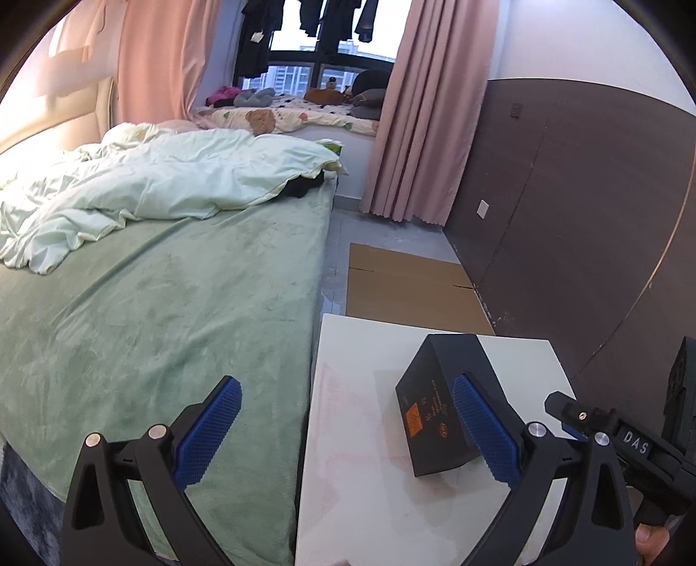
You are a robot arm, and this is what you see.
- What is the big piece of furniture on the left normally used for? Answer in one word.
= Sleeping
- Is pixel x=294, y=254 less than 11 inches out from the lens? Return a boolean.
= False
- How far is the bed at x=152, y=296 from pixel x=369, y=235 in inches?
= 54.4
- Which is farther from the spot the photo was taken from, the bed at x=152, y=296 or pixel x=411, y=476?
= bed at x=152, y=296
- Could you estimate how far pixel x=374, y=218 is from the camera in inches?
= 71.0
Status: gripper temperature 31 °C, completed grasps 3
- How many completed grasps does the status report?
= The status reports 3 completed grasps.
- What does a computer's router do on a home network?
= Directs data between devices and the internet
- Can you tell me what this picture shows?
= It shows a bedroom with a green-covered bed, pink curtains and a window, seen from behind a gripper facing a dark box on a white surface.
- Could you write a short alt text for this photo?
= A gripper with blue pads reaches toward a black box on a white tabletop in a bedroom.
